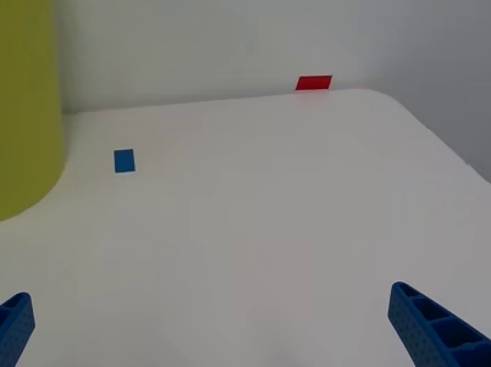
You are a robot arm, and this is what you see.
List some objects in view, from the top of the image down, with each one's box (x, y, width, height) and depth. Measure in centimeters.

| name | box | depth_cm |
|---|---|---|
| red square | [296, 74, 36, 17] | 58.1 |
| blue square | [114, 149, 22, 24] | 46.0 |

